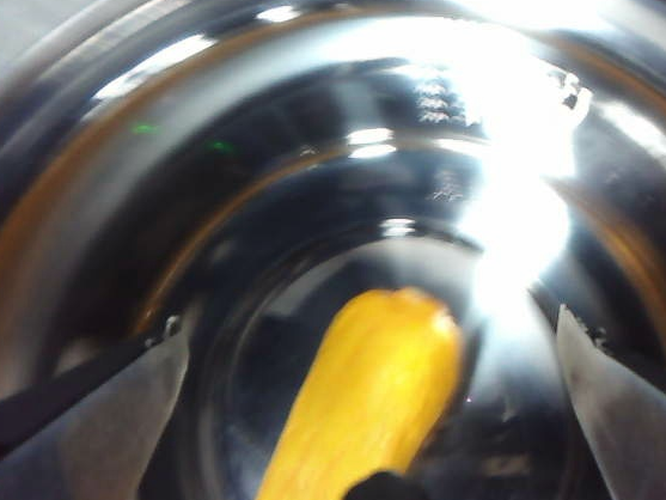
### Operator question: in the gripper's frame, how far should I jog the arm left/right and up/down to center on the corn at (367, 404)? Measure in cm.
The gripper should go 0.2 centimetres left and 2.9 centimetres down.

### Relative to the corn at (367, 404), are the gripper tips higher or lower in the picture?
The gripper tips are higher in the picture.

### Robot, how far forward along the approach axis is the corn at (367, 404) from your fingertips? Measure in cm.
That'd be 0.9 centimetres.

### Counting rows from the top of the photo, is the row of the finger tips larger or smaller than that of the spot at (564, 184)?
The row number is larger for the finger tips.

